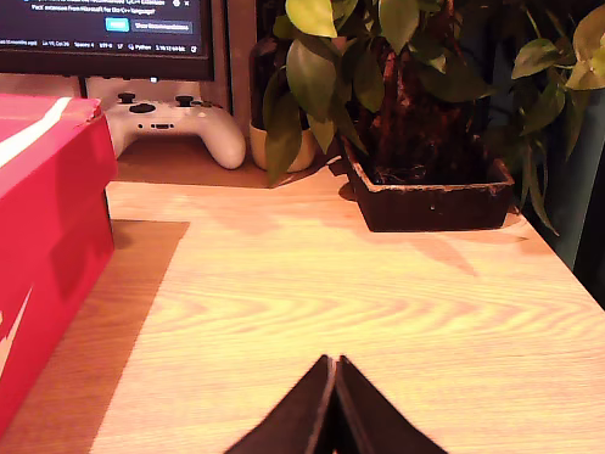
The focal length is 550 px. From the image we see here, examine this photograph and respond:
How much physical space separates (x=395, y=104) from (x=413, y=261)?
14.5 centimetres

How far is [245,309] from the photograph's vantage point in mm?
355

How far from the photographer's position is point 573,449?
260mm

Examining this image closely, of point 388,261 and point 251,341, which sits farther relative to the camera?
point 388,261

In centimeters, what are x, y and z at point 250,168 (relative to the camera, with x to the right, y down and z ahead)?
(-5.2, -5.8, 55.4)

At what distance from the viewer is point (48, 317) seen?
0.303 m

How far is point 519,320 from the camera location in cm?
34.7

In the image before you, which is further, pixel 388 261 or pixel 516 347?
pixel 388 261

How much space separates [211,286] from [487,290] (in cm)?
18.9

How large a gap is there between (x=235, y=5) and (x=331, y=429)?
48.7 cm

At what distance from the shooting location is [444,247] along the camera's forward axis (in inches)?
16.68

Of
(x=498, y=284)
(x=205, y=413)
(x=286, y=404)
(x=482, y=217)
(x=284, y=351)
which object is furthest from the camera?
(x=482, y=217)

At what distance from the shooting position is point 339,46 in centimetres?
41.9

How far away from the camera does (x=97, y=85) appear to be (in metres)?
0.589

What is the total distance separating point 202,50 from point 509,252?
0.277m

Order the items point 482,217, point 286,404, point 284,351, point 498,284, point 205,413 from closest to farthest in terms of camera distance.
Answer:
point 286,404 < point 205,413 < point 284,351 < point 498,284 < point 482,217

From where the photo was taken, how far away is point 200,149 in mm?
596

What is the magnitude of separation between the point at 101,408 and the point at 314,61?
27.0 centimetres

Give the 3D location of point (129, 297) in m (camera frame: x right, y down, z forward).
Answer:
(-0.113, 0.046, 0.366)

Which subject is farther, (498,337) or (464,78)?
(464,78)

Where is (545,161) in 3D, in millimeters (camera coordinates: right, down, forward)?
(213, -58, 482)

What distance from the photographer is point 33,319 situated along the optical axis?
0.286 metres

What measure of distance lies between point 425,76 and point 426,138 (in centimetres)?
8.6
